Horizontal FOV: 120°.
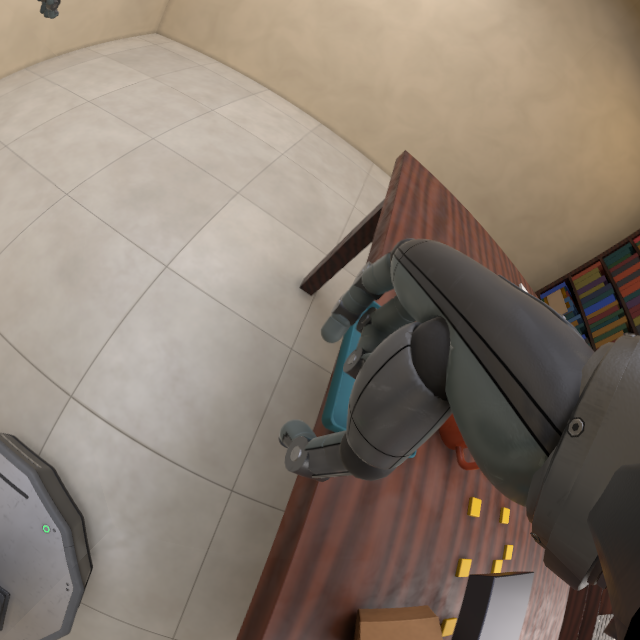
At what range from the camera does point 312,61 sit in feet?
6.245

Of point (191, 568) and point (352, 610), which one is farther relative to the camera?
point (191, 568)

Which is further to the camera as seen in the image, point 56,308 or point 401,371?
point 56,308

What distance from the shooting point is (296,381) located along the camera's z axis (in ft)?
3.858

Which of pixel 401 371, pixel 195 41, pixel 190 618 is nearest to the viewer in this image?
pixel 401 371

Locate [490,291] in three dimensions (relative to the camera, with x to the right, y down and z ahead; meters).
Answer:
(0.049, -0.008, 0.078)

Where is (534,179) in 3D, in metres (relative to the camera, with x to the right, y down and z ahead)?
(1.914, -1.254, 2.052)

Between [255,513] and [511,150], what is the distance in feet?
9.825

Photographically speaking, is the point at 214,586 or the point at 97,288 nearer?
the point at 214,586

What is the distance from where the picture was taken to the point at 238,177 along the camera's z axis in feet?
4.852

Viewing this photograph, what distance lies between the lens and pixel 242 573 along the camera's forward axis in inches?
28.98

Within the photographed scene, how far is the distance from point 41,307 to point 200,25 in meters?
2.857

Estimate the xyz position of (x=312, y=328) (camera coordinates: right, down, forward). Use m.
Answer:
(-0.033, 0.037, 1.330)

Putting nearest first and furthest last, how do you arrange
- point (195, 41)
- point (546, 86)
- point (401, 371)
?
point (401, 371) < point (546, 86) < point (195, 41)

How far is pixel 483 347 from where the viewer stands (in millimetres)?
67

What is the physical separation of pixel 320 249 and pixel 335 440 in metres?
1.513

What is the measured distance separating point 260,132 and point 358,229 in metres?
1.311

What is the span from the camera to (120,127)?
1.170 metres

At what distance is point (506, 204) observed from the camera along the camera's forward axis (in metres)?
2.344

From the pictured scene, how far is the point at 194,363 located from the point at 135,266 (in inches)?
17.14

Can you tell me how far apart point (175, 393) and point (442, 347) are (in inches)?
39.10

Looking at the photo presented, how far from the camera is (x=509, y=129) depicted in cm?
183.3

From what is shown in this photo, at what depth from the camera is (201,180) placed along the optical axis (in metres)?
1.331
